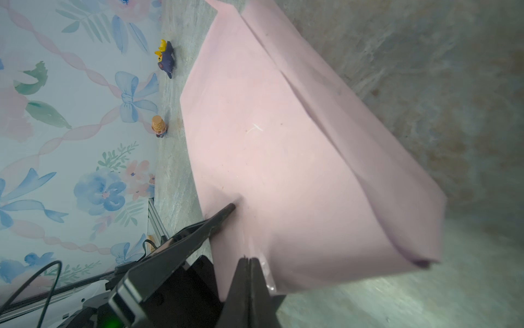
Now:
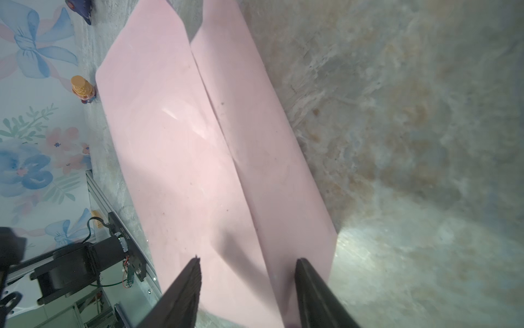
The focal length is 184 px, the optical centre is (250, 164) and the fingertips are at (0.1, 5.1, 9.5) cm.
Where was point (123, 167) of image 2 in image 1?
[194, 169]
